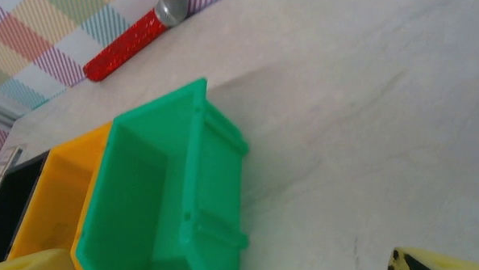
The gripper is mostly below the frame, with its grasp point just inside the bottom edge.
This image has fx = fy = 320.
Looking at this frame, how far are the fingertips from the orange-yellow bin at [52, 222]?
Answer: 33.7 centimetres
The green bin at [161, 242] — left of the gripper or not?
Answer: yes
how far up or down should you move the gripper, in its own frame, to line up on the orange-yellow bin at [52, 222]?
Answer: down: 16.6 centimetres
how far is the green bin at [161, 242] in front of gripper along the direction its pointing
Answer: 17.0 centimetres
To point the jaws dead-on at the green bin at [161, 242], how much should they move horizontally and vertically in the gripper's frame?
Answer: left: 6.5 centimetres, down: 15.3 centimetres
